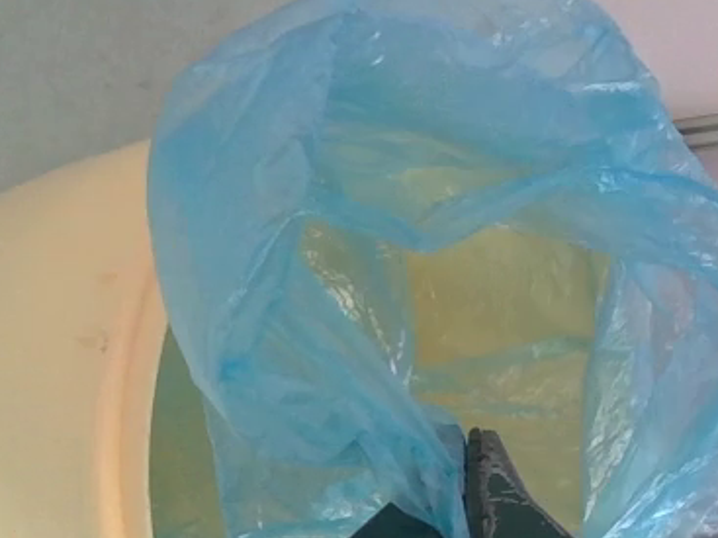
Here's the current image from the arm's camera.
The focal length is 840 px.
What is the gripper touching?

The thin plastic bag.

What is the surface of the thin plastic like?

Wrinkled and shiny.

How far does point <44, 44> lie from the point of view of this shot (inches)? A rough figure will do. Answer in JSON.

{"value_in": 18}

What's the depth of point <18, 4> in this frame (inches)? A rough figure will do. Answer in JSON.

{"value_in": 17}

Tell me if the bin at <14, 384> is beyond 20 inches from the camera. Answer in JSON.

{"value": false}

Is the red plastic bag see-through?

Yes, but the bag is blue, not red.

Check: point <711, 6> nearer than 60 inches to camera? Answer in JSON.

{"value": true}

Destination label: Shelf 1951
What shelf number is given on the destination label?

1951

